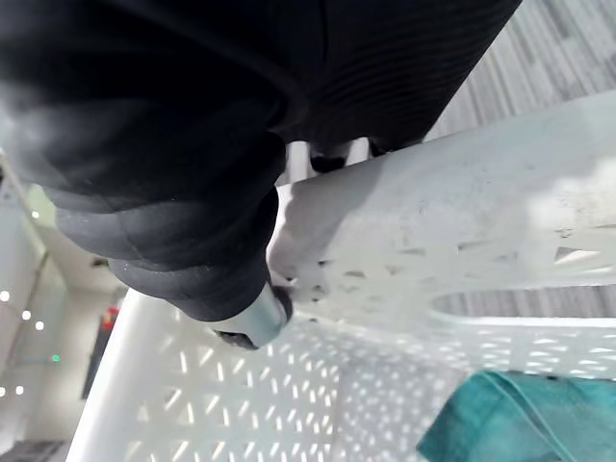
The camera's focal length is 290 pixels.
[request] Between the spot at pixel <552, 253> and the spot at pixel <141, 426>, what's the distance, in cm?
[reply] Approximately 13.0 cm
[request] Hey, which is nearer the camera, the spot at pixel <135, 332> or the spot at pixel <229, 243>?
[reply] The spot at pixel <229, 243>
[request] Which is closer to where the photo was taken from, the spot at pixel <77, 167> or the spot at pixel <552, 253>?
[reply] The spot at pixel <77, 167>
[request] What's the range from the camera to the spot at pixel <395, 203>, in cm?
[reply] Approximately 7.7 cm
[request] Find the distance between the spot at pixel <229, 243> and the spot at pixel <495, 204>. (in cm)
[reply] Approximately 5.9 cm
